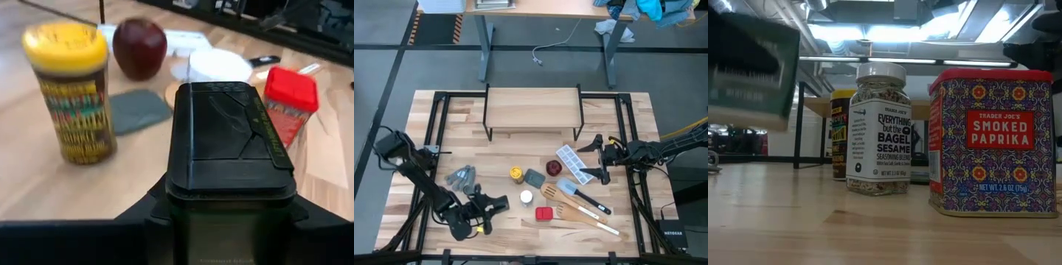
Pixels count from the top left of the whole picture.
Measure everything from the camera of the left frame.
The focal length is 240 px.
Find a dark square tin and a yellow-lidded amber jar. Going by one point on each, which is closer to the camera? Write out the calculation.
Dark square tin: at (232, 140), depth ≈ 7.3 cm
Yellow-lidded amber jar: at (74, 92), depth ≈ 16.2 cm
Comparison: 7.3 < 16.2
Answer: dark square tin
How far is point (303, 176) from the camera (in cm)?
24.8
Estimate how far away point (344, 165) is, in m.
0.273
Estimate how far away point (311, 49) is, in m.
0.536
